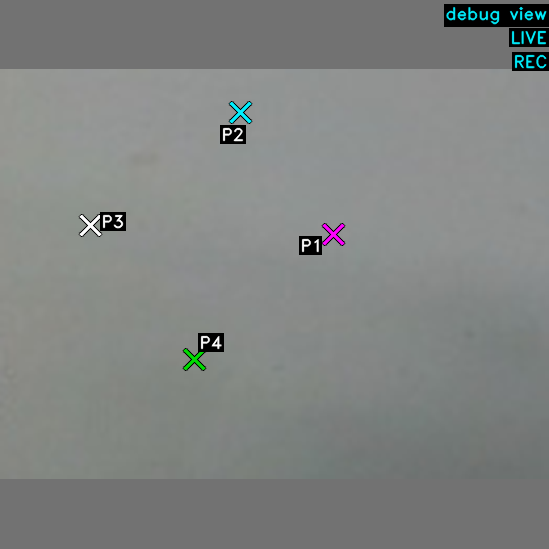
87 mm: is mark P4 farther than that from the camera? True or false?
true
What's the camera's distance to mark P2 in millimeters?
200
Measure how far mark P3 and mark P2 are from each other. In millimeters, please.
41
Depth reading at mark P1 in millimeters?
183
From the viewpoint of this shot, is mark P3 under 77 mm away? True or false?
false
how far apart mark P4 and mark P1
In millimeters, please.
37
